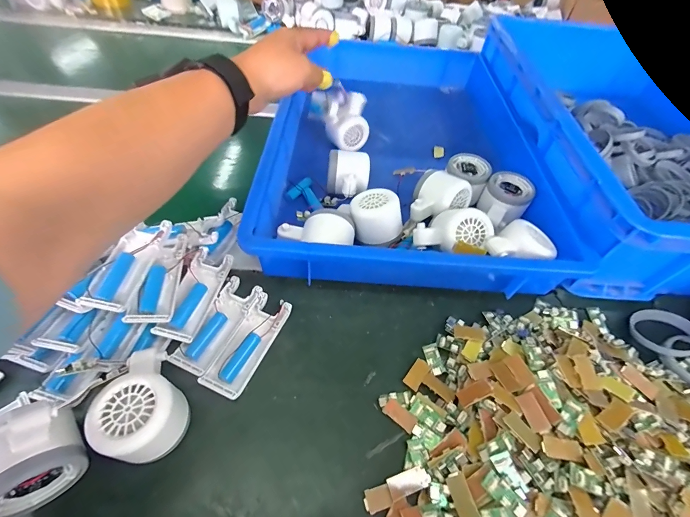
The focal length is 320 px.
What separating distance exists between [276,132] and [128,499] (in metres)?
0.397

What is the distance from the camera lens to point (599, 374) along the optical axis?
29.6cm

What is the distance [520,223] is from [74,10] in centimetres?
112.2

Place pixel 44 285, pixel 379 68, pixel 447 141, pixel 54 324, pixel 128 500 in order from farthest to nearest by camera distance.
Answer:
1. pixel 379 68
2. pixel 447 141
3. pixel 54 324
4. pixel 128 500
5. pixel 44 285

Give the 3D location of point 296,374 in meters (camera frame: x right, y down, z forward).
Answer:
(-0.047, 0.113, 0.314)

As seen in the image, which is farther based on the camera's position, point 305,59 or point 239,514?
point 305,59

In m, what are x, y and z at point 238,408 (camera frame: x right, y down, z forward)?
(-0.096, 0.137, 0.293)

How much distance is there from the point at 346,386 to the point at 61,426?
224 millimetres

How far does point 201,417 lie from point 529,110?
0.601 m

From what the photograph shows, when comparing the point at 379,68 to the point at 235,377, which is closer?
the point at 235,377

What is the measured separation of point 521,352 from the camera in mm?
321

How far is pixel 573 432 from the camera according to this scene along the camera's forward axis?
26.9 centimetres

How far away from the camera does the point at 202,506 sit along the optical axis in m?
0.249

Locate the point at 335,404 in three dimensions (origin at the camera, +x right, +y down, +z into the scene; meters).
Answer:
(-0.009, 0.137, 0.302)

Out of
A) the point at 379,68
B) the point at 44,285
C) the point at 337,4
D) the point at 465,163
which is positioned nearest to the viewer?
the point at 44,285

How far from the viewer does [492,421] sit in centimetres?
28.3

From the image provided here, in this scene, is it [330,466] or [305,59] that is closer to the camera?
[330,466]

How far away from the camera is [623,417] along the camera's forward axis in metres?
0.267

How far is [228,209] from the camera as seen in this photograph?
1.403 ft

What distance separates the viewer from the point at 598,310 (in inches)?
14.72

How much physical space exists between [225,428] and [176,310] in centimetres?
12.2

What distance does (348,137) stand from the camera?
1.628 feet

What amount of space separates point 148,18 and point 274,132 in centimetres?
70.4
